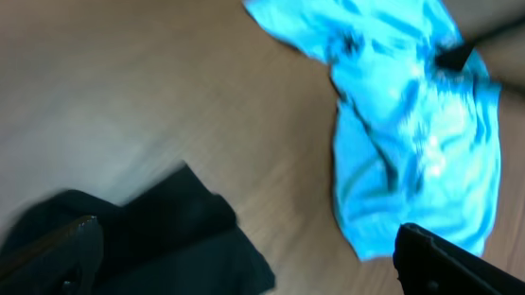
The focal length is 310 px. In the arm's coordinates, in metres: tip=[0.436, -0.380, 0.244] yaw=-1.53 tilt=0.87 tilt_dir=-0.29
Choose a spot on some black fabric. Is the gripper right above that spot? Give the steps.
Black fabric: at (181, 251)
Spot straight below the gripper: (162, 236)
Gap right in the image: about 0.019 m
Gap up in the image: about -0.014 m
Image right, in the arm's axes = (cos(yaw), sin(yaw)) = (cos(-1.53), sin(-1.53)) = (0.041, -0.999)
Image up, in the arm's axes = (-sin(yaw), cos(yaw)) = (0.999, 0.041)
Move = gap right * image right + gap up * image up = 0.019 * (0.041, -0.999) + (-0.014) * (0.999, 0.041) = (-0.013, -0.020) m
Goal = tip + move = (0.436, -0.380) + (-0.013, -0.020) = (0.423, -0.400) m
Length of the move = sqrt((-0.013)^2 + (-0.020)^2) = 0.024 m
Lined up (within 0.02 m)? 0.024 >= 0.02, so no
